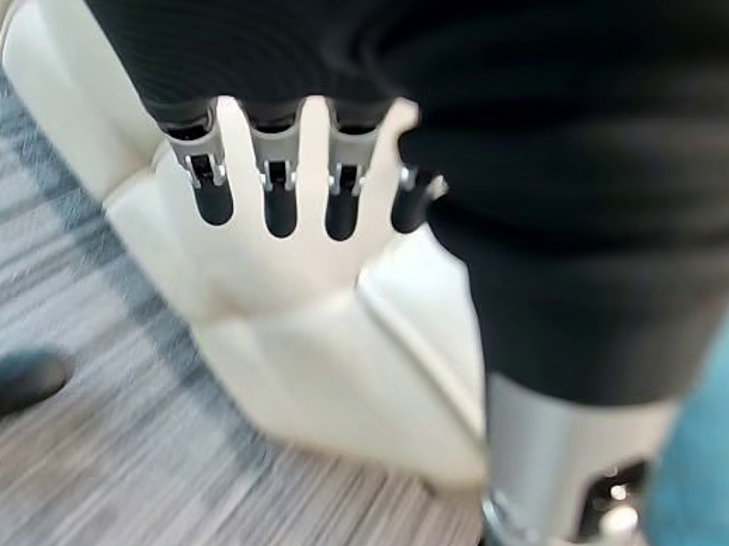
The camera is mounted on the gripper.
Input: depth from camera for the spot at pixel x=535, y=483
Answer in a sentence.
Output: The camera is separated from the spot at pixel x=535, y=483 by 2.7 inches.
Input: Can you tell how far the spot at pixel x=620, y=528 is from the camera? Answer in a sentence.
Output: The camera depth at the spot at pixel x=620, y=528 is 2.7 inches.
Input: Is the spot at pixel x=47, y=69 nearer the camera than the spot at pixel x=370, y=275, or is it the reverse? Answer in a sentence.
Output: Comparing the spot at pixel x=47, y=69 with the spot at pixel x=370, y=275, the nearer to the camera is the spot at pixel x=370, y=275.
